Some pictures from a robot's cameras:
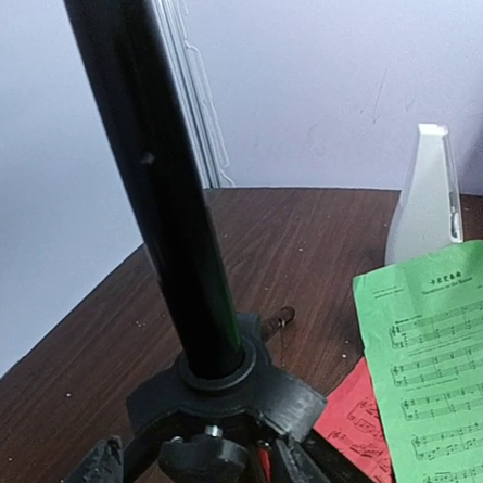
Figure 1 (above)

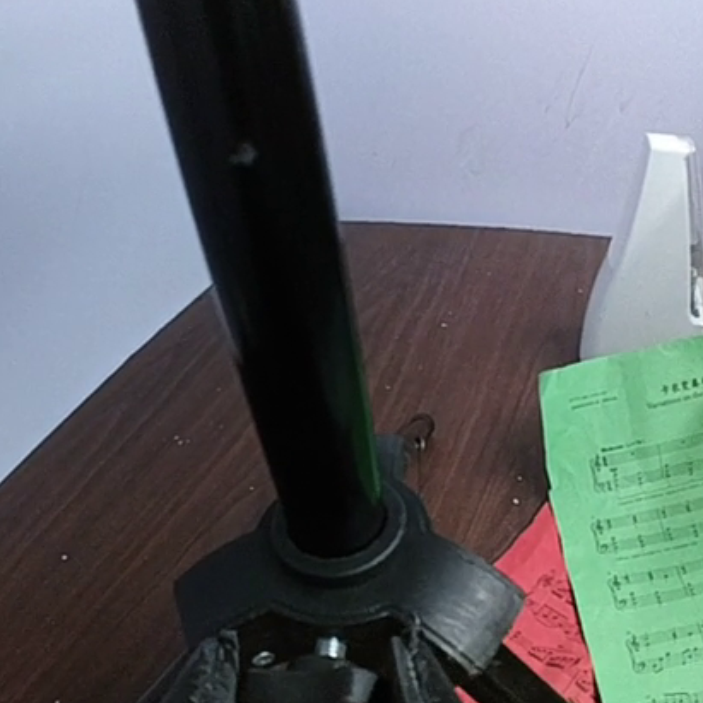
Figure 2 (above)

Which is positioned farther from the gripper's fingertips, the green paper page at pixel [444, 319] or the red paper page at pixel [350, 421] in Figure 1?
The green paper page

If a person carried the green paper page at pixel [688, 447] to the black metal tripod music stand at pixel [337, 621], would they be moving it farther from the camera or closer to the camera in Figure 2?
Closer

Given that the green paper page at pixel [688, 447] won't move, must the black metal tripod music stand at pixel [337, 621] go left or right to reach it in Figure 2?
Right

